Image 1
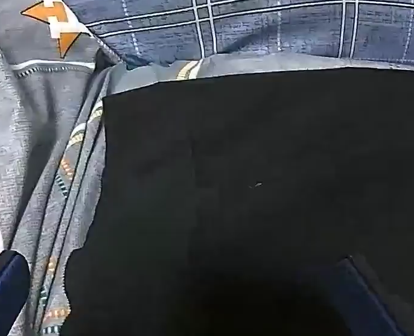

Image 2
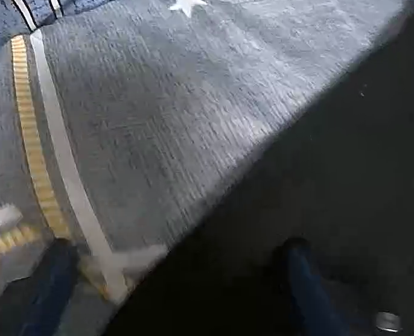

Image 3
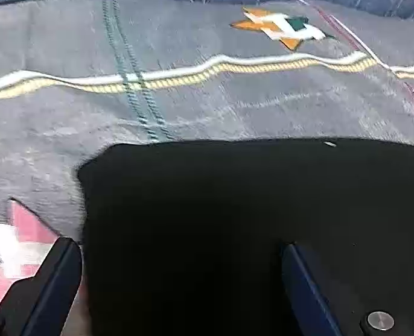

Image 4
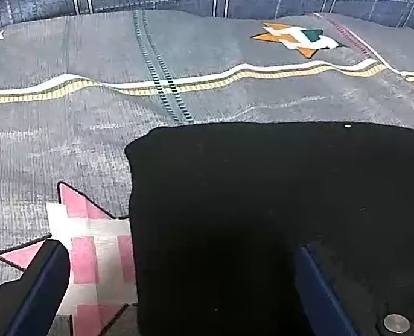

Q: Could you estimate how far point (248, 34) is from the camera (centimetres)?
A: ~36.4 centimetres
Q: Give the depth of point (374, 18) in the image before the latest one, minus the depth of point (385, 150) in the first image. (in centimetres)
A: 18.3 centimetres
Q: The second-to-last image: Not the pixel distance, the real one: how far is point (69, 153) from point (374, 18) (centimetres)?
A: ~42.7 centimetres
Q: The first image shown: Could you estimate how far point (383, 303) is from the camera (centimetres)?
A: ~8.5 centimetres
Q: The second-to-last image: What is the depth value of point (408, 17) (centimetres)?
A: ~49.8 centimetres
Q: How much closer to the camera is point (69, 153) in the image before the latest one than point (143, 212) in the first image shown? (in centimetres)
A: 4.1 centimetres
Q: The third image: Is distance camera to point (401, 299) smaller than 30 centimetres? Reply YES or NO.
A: YES
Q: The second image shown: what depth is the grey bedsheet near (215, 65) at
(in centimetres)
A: ~14.6 centimetres
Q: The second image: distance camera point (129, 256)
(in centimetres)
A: ~11.4 centimetres
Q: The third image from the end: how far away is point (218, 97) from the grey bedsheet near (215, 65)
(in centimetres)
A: ~1.5 centimetres
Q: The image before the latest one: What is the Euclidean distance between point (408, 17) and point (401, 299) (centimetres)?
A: ~52.3 centimetres
